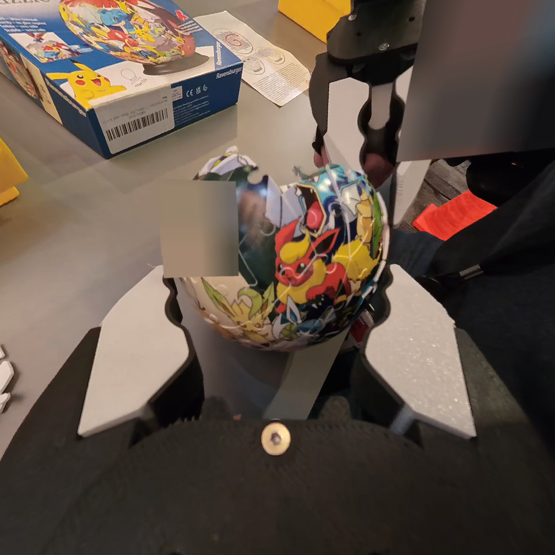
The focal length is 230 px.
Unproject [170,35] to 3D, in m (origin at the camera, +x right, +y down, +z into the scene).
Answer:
(-0.116, -0.262, 0.252)

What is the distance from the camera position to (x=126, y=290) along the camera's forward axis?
0.599 feet

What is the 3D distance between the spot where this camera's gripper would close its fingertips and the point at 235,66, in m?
0.27

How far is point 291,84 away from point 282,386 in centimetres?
44.7

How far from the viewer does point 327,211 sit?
92 millimetres

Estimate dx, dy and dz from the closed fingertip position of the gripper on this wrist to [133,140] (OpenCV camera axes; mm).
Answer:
(-144, -126, 89)

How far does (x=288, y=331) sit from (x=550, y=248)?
0.21m

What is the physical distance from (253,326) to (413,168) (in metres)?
0.12

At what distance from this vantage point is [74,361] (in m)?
0.07

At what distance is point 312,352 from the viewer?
8.08 inches

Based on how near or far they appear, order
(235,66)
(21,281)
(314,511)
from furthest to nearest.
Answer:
(235,66)
(21,281)
(314,511)

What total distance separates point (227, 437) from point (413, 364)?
0.06 metres

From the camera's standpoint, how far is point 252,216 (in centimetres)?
8.8

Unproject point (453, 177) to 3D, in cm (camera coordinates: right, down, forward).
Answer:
(142.5, -81.0, 189.0)

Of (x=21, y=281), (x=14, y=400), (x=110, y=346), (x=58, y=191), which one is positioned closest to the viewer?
(x=110, y=346)

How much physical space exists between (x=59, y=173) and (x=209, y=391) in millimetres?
228

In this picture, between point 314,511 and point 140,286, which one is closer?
point 314,511

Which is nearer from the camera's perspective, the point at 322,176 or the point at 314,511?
the point at 314,511

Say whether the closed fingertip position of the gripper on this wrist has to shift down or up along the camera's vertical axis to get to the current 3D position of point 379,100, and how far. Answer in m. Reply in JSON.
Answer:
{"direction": "up", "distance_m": 0.115}

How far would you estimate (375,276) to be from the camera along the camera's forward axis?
0.371ft

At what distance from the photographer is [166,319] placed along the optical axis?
0.275ft

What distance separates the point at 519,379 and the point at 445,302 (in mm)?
98

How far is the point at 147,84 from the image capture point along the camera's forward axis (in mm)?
213

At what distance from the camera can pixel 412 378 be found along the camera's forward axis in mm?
64

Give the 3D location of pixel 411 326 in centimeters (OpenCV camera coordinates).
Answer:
(4.6, 1.7, 8.1)

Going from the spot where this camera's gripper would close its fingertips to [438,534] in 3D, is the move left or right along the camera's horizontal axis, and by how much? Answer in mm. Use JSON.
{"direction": "right", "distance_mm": 26}

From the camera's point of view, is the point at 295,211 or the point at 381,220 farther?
the point at 381,220
